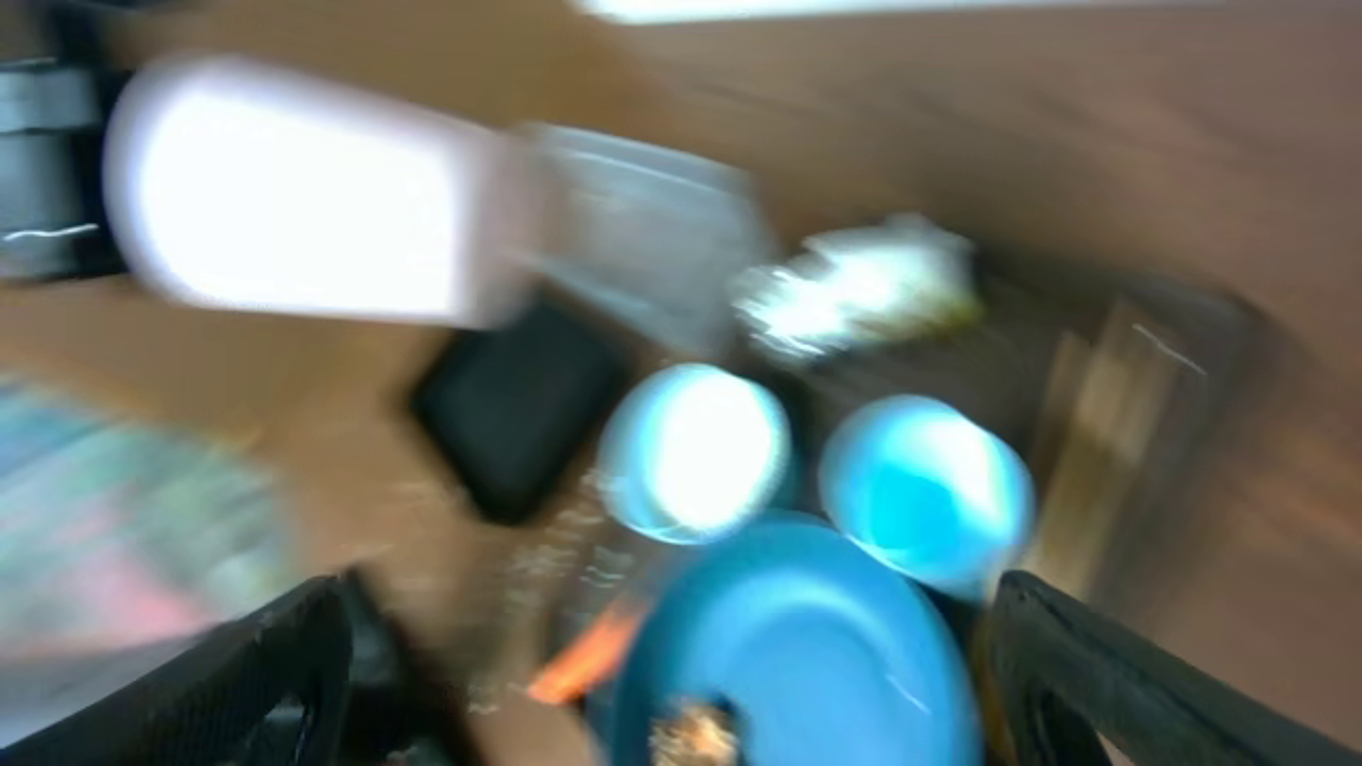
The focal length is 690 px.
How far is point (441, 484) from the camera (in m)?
0.68
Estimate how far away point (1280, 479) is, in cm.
31.2
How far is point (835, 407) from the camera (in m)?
0.46
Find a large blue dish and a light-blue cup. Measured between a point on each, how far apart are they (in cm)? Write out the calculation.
Large blue dish: at (792, 635), depth ≈ 39.9 cm
Light-blue cup: at (924, 481), depth ≈ 32.7 cm
Gap in the image plane ≈ 11.1 cm
Depth gap = 39.9 − 32.7 = 7.2 cm
Straight-line distance = √(gap in the image plane² + depth gap²) = √(11.1² + 7.2²) = 13.2 cm
